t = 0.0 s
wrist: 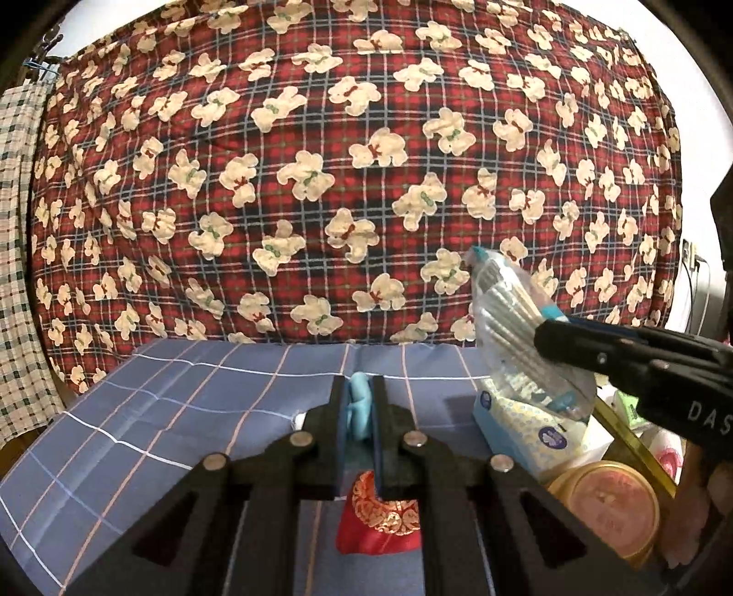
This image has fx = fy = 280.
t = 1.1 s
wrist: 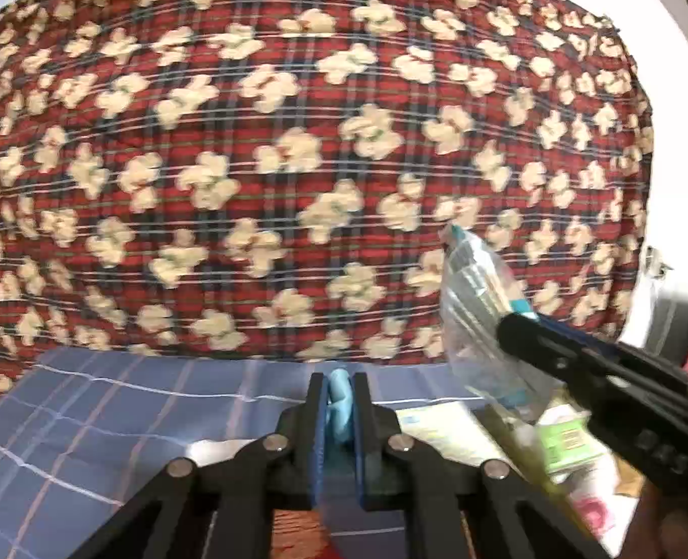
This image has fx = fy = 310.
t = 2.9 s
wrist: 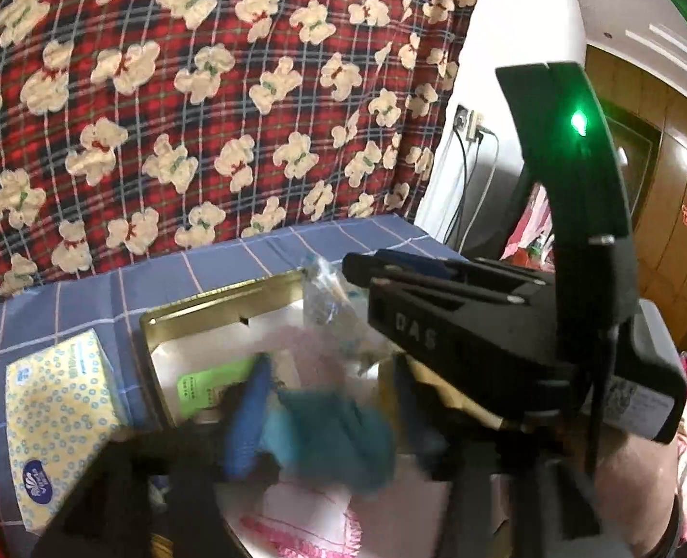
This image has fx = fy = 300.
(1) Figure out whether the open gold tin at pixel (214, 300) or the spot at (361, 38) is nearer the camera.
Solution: The open gold tin at pixel (214, 300).
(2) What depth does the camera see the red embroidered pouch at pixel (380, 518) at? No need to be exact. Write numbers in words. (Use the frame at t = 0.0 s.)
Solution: Six inches.
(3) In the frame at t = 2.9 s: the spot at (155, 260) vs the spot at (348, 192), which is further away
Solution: The spot at (348, 192).
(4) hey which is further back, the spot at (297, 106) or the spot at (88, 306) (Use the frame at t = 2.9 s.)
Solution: The spot at (297, 106).
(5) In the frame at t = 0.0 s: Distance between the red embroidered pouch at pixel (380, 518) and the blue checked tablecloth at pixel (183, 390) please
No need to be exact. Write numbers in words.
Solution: Eleven inches.
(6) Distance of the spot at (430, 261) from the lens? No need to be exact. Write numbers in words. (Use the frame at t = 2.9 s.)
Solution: Seven inches.
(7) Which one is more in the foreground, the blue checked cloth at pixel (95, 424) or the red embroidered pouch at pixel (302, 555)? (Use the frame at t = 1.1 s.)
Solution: The red embroidered pouch.
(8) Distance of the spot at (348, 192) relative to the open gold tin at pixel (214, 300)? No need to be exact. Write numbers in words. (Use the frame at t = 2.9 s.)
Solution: Fourteen inches.
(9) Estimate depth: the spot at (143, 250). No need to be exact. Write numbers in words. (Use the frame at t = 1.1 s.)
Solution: Fourteen inches.
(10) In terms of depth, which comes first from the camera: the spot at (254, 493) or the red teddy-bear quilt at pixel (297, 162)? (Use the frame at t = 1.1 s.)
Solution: The spot at (254, 493).
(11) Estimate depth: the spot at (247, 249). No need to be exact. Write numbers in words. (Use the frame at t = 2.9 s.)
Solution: Sixteen inches.
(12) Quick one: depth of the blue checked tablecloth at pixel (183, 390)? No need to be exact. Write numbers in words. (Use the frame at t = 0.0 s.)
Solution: Twelve inches.
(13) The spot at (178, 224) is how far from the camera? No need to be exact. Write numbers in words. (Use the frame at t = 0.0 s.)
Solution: Fourteen inches.
